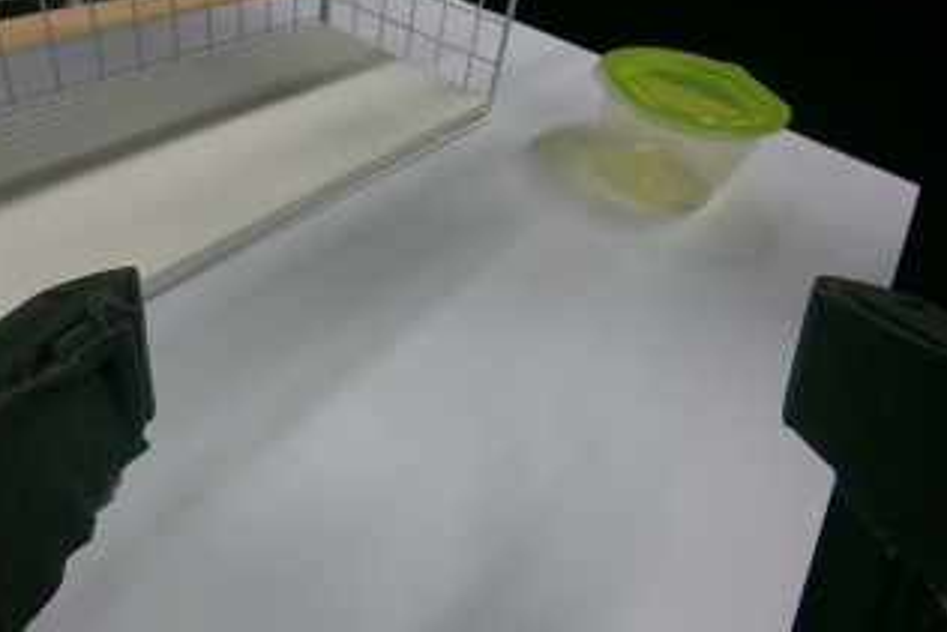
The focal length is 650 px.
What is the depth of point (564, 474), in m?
0.23
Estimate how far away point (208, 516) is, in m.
0.20
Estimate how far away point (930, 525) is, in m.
0.07
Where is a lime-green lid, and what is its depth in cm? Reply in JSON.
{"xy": [690, 91], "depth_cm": 39.6}
